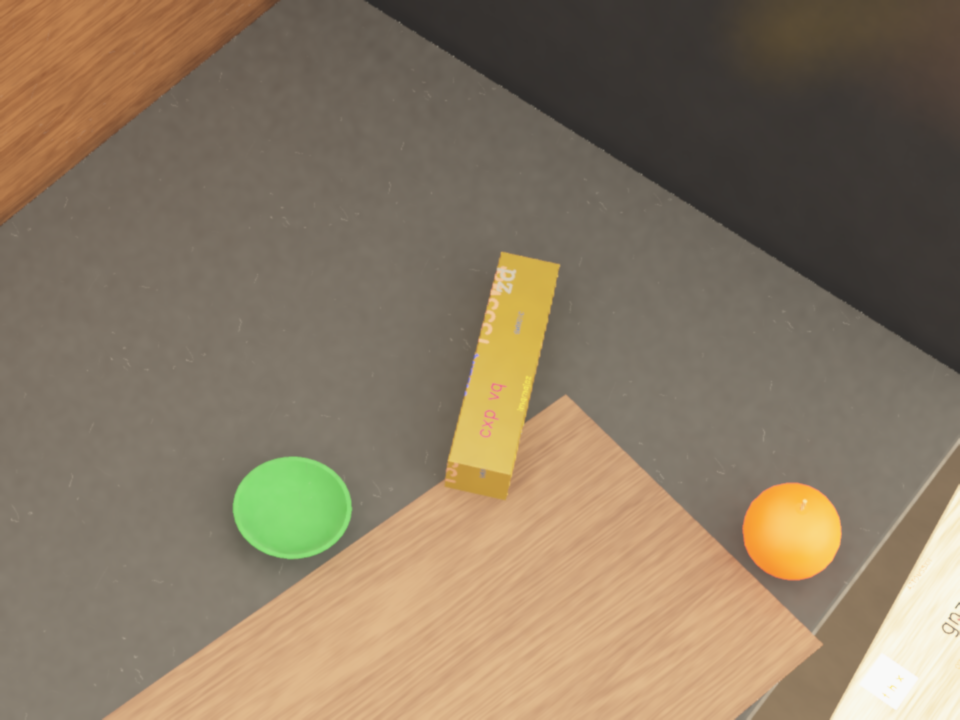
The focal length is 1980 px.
- Check: the bowl at (x=292, y=507) nearer than 2ft to camera? (Y/N)
= N
- Please compare the point at (x=442, y=25) and the point at (x=770, y=561) and say which is nearer to the camera.
= point at (x=770, y=561)
- How long would a straight line from the point at (x=442, y=25) to the point at (x=525, y=285) be, in feet? Leave out the unit.
= 0.9
- How far is the box at (x=502, y=377) from where the picture was taken, in feet? Leave out the unit.
= 4.7
- Camera-to-point at (x=829, y=557) range, in feet? Leave out the unit.
= 4.5
- What's the camera's distance to the point at (x=250, y=481), in feet? Leave out the unit.
= 4.5
